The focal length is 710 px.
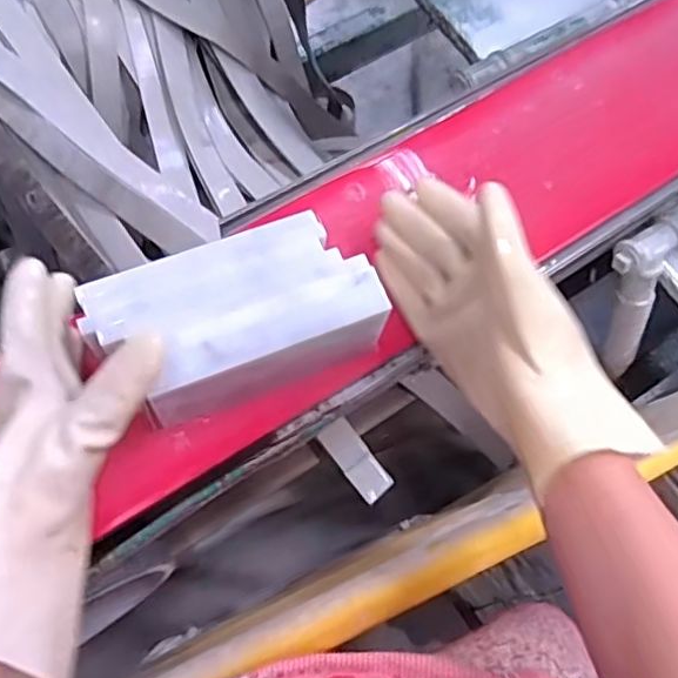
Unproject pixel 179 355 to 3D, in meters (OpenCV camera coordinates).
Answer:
(-0.092, 0.009, 0.404)

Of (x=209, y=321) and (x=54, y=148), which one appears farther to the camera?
(x=54, y=148)

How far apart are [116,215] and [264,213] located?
32.6 centimetres

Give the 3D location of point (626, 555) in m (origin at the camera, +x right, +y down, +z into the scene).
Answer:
(0.143, 0.107, 0.359)

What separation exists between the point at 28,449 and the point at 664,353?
1118 millimetres

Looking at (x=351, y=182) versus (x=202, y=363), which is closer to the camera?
(x=202, y=363)

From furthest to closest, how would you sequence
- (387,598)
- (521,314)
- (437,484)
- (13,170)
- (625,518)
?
(437,484), (13,170), (387,598), (521,314), (625,518)

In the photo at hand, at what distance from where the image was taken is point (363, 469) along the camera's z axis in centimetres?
75.2

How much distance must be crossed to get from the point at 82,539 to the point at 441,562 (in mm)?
244

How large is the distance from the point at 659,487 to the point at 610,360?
0.466ft

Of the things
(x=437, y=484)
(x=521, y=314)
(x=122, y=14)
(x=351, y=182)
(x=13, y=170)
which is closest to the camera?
(x=521, y=314)

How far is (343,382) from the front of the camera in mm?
505

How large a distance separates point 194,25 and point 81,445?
70.9cm

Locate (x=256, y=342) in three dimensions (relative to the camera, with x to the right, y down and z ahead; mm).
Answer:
(-48, 2, 412)

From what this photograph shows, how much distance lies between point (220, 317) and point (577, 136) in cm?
35.1

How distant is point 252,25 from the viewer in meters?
0.935

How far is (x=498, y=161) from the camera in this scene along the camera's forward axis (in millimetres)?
571

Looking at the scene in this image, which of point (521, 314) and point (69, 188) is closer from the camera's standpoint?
point (521, 314)

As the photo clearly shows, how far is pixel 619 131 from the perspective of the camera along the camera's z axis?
0.592 m

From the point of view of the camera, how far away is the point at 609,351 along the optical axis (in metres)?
0.674

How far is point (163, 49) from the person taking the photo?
34.40 inches

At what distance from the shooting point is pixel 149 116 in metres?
0.876

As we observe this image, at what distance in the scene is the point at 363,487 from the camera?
0.747 m
